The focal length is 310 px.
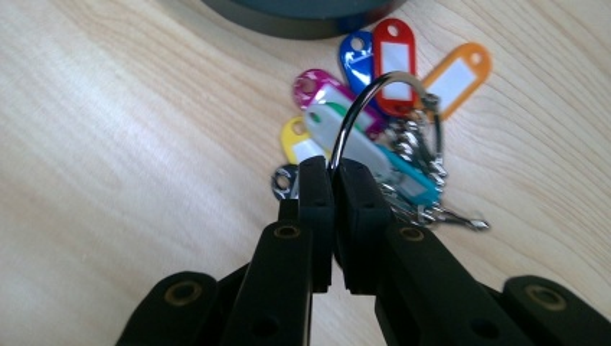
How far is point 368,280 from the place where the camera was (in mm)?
82

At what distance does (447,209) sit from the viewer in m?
0.17

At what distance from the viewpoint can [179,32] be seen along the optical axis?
5.81 inches

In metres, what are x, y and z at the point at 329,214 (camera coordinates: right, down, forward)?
(0.006, 0.010, 0.079)

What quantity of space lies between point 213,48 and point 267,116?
41 millimetres

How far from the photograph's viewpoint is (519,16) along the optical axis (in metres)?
0.16

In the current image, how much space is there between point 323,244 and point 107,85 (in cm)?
13.4

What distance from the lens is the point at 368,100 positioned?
138 millimetres

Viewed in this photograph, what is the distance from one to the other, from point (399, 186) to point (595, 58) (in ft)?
0.42

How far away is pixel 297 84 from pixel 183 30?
59 millimetres

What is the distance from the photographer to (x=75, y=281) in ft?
0.52

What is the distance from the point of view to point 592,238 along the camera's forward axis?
0.18 m

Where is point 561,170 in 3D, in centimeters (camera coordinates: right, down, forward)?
(14.0, -0.1, 16.9)

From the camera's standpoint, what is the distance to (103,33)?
145 millimetres

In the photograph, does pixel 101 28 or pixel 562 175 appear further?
pixel 562 175

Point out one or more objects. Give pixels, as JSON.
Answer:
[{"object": "metal ring", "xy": [375, 85]}]
